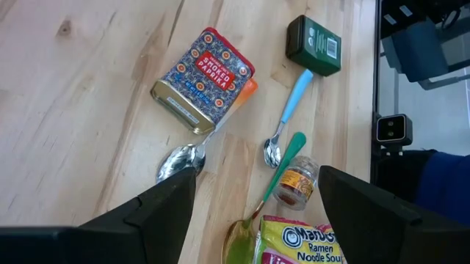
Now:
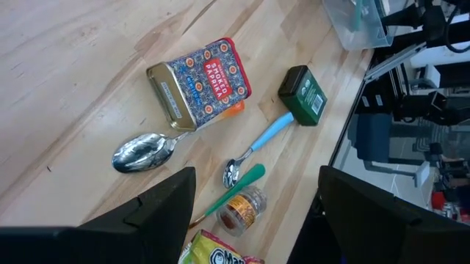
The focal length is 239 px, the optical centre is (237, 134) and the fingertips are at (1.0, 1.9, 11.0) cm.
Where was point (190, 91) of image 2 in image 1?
[193, 94]
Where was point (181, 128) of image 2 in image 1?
[204, 131]
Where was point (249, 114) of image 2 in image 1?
[265, 89]
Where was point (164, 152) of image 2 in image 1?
[198, 159]
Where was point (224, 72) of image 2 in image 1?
[219, 62]
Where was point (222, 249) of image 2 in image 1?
[292, 227]
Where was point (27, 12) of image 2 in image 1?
[35, 92]
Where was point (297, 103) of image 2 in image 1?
[309, 57]
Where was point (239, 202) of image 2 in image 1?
[291, 177]
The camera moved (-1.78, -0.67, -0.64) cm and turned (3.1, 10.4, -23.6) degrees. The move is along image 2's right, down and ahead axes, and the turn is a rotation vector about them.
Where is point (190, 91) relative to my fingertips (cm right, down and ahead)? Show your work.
Match in image 1: (193, 94)
Lens distortion: small
Corrected for the turn = (193, 94) rotated by (-3.1, -10.4, 23.6) degrees = (166, 82)
Parallax in x = 166 - 190 = -24 px
Pixels from centre = 166 - 237 = -71 px
Depth = (focal length · move right - pixels from centre · move ahead) / parallax = (239 · (-1.78) - (-71) · (-0.64)) / (-24) = (-425.42 - 45.44) / (-24) = -470.86 / (-24) = 19.6 cm
Right of the camera = (x - centre x) · depth / focal length = (190 - 237) · 19.6 / 239 = -3.9 cm
Down from the camera = (y - centre y) · depth / focal length = (91 - 134) · 19.6 / 239 = -3.5 cm
From the fingertips = (right, down, depth) - fingertips = (-3.9, -3.5, 19.6) - (1.0, 1.9, 11.0) = (-4.9, -5.4, 8.6) cm
Between the fingers? no
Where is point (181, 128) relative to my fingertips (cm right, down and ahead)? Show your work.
Match in image 1: (204, 131)
Lens distortion: small
Corrected for the turn = (204, 131) rotated by (-3.1, -10.4, 23.6) degrees = (161, 121)
Parallax in x = 161 - 181 = -20 px
Pixels from centre = 161 - 237 = -76 px
Depth = (focal length · move right - pixels from centre · move ahead) / parallax = (239 · (-1.78) - (-76) · (-0.64)) / (-20) = (-425.42 - 48.64) / (-20) = -474.06 / (-20) = 23.7 cm
Right of the camera = (x - centre x) · depth / focal length = (181 - 237) · 23.7 / 239 = -5.6 cm
Down from the camera = (y - centre y) · depth / focal length = (128 - 134) · 23.7 / 239 = -0.6 cm
From the fingertips = (right, down, depth) - fingertips = (-5.6, -0.6, 23.7) - (1.0, 1.9, 11.0) = (-6.6, -2.5, 12.7) cm
Between the fingers? no
